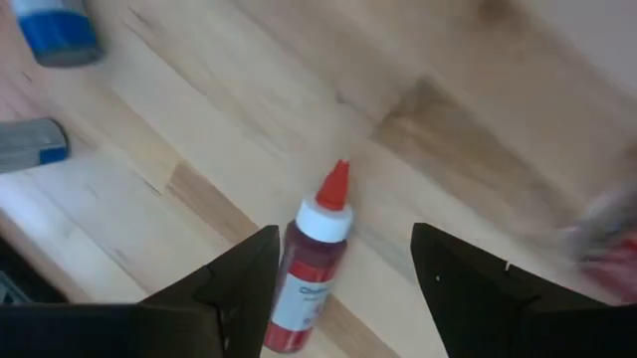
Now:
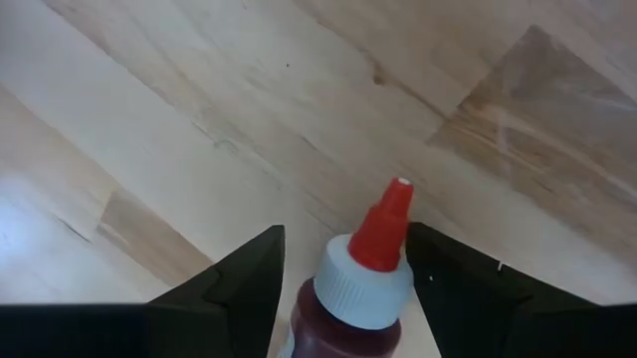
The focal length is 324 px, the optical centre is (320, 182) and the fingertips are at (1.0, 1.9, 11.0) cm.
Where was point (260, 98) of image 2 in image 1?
[272, 109]
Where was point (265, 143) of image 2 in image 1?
[275, 136]
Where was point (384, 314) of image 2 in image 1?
[334, 234]
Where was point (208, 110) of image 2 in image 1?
[242, 115]
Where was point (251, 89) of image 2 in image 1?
[268, 103]
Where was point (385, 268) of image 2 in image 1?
[336, 209]
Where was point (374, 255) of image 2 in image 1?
[329, 200]
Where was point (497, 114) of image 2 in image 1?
[406, 123]
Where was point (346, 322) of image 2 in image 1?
[314, 237]
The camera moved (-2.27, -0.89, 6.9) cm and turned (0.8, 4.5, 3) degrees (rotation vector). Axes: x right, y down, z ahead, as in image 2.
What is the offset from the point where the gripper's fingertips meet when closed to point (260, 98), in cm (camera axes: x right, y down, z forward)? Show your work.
Same point in image 1: (272, 109)
Lens distortion: small
With the camera's turn undone = (272, 109) rotated by (-0.8, -4.5, -3) degrees = (242, 116)
Disparity in x = 242 - 260 = -18 px
Pixels from centre = 242 - 320 = -78 px
Depth = (focal length * move right - pixels from centre * move ahead) / disparity = (324 * (-2.27) - (-78) * 6.9) / (-18) = (-735.48 - (-538.2)) / (-18) = -197.28 / (-18) = 11.0 cm
Right of the camera = (x - centre x) * depth / focal length = (260 - 320) * 11.0 / 324 = -2.0 cm
Down from the camera = (y - centre y) * depth / focal length = (98 - 182) * 11.0 / 324 = -2.9 cm
From the fingertips = (right, down, depth) - fingertips = (-2.0, -2.9, 11.0) - (1.0, 1.9, 11.0) = (-3.0, -4.8, 0.0) cm
Between the fingers? no
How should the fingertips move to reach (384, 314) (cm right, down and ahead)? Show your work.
Same point in image 1: (334, 234)
Lens distortion: small
With the camera's turn undone = (334, 234) rotated by (-0.8, -4.5, -3) degrees = (311, 238)
Disparity in y = 238 - 314 = -76 px
Pixels from centre = 238 - 182 = 56 px
Depth = (focal length * move down - pixels from centre * move ahead) / disparity = (324 * (-0.89) - 56 * 6.9) / (-76) = (-288.36 - 386.4) / (-76) = -674.76 / (-76) = 8.9 cm
Right of the camera = (x - centre x) * depth / focal length = (384 - 320) * 8.9 / 324 = 1.8 cm
Down from the camera = (y - centre y) * depth / focal length = (314 - 182) * 8.9 / 324 = 3.6 cm
From the fingertips = (right, down, depth) - fingertips = (1.8, 3.6, 8.9) - (1.0, 1.9, 11.0) = (0.8, 1.7, -2.1) cm
Between the fingers? maybe
